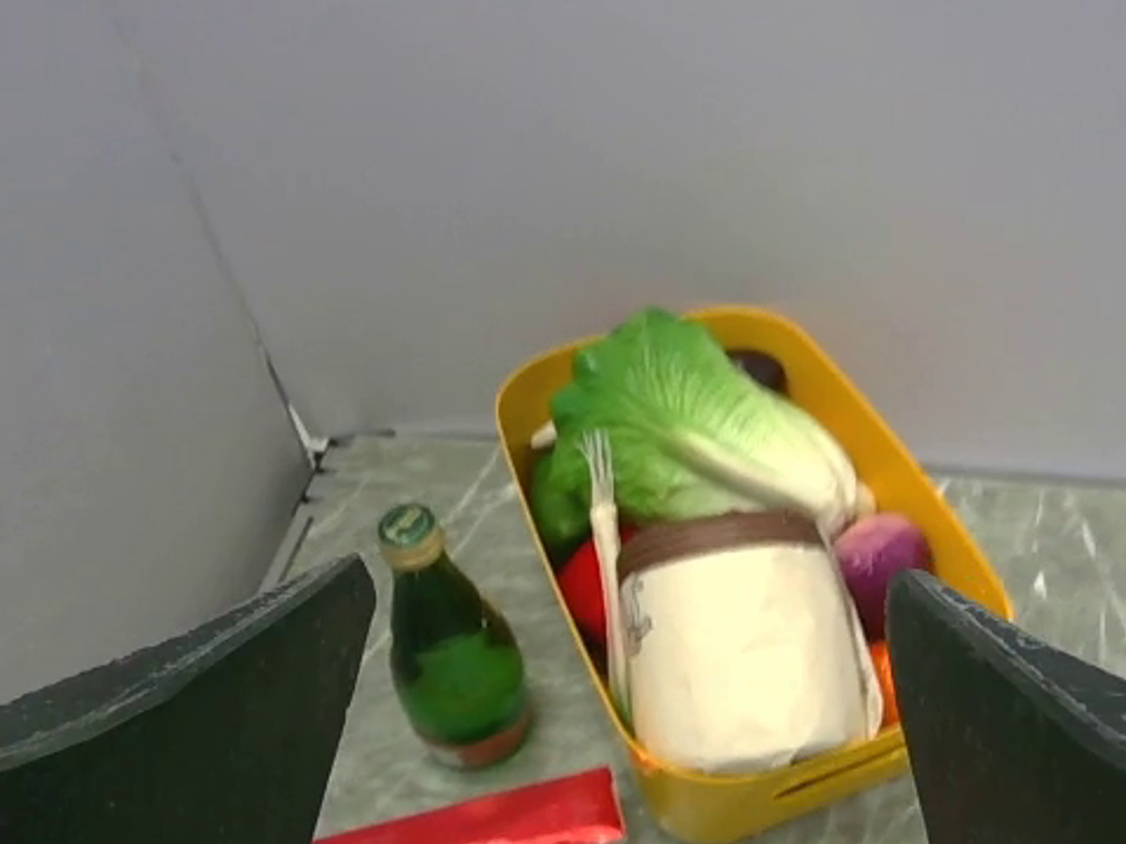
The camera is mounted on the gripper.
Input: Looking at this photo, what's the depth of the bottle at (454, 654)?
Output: 17.7 in
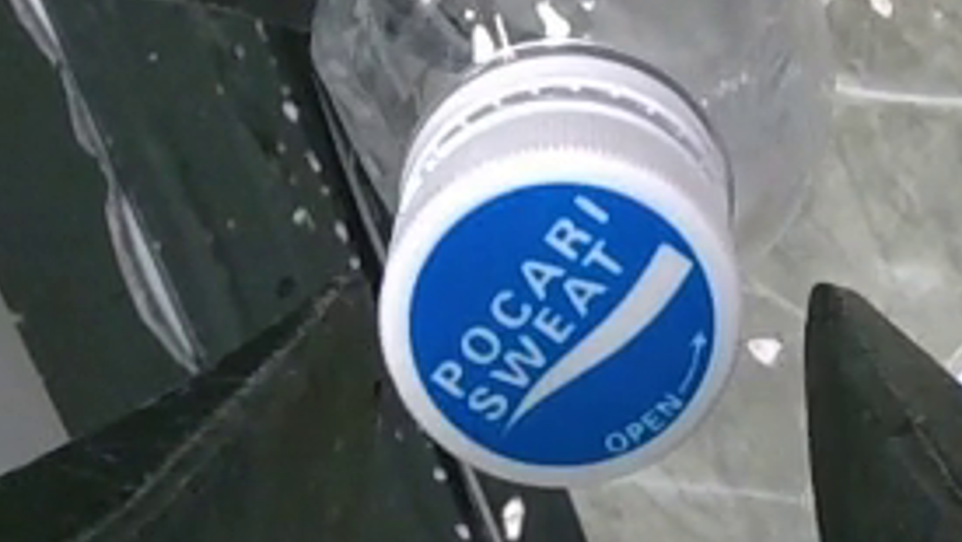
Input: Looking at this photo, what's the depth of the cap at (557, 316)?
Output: 4.2 in
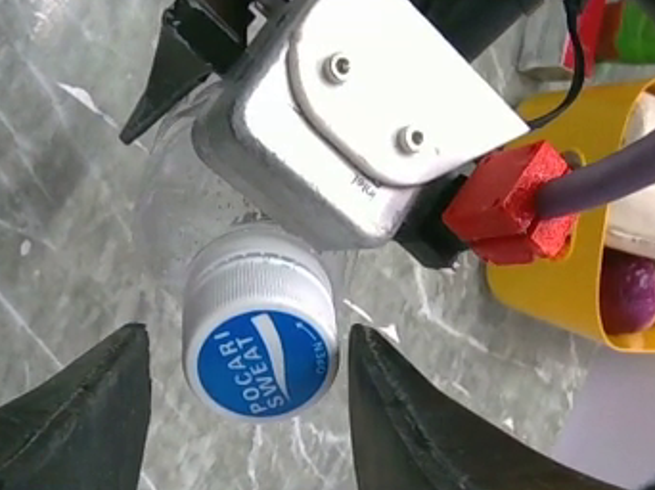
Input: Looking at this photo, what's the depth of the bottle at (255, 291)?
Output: 5.4 in
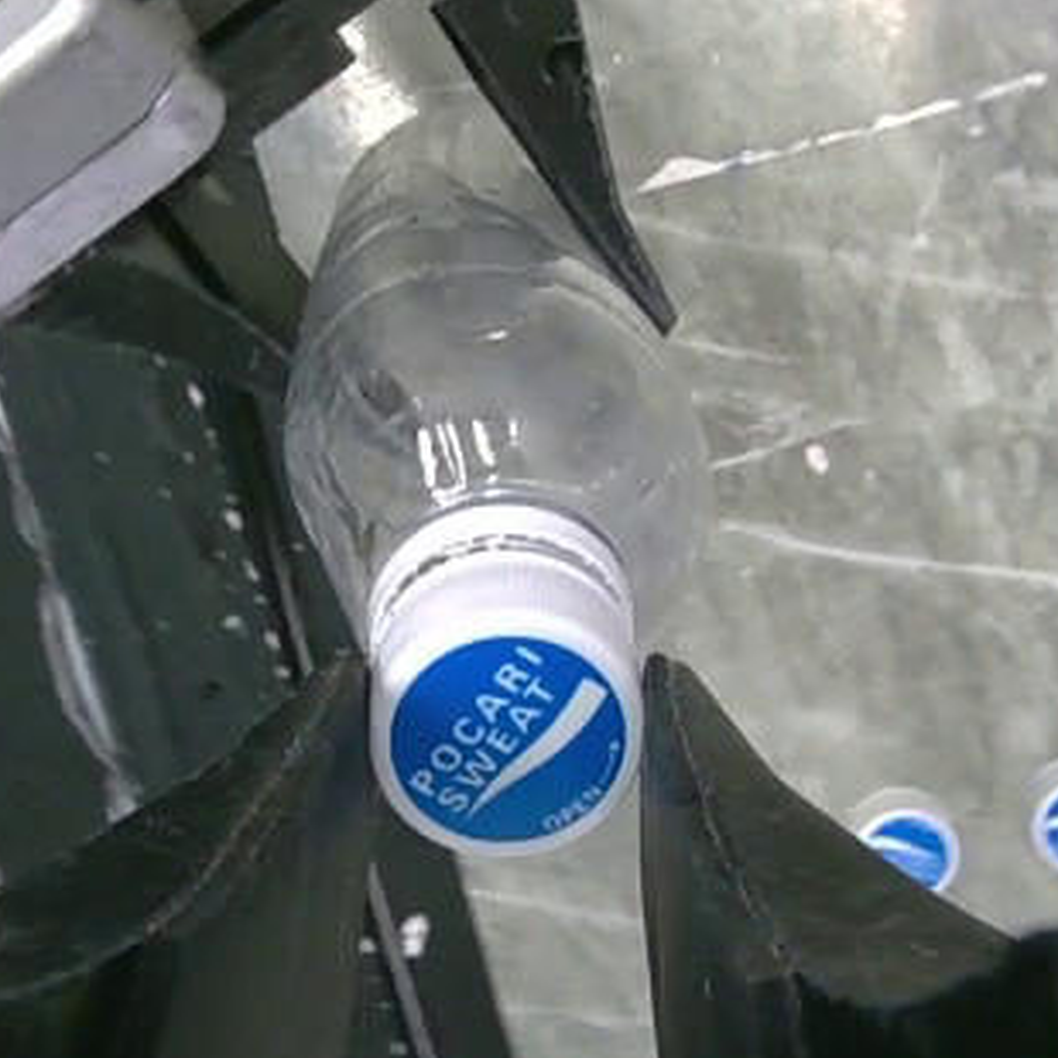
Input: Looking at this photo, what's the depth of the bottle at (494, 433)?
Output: 6.5 in
